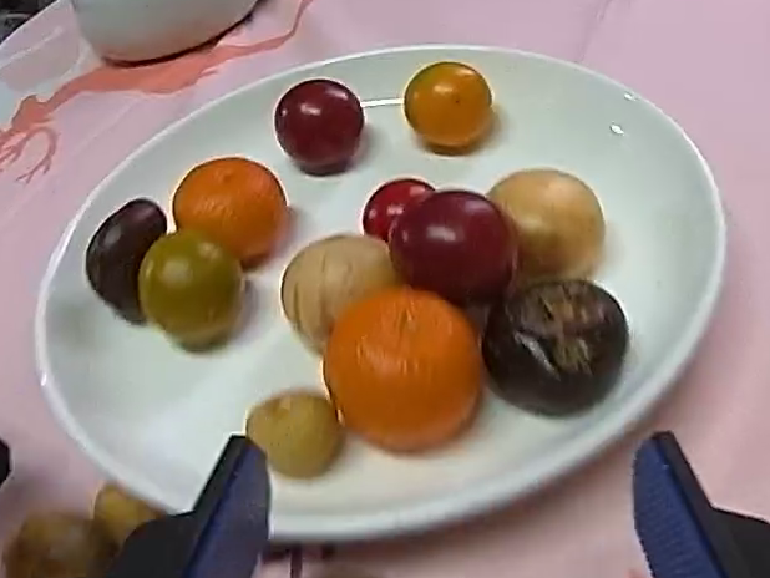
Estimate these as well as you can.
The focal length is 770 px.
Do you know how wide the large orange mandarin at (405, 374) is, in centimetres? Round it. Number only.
5
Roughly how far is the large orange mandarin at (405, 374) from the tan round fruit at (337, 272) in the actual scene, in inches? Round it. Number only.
2
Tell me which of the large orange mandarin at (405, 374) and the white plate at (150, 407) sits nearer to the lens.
large orange mandarin
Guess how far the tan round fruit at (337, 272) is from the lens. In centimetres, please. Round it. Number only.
24
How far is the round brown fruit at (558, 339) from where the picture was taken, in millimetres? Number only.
220
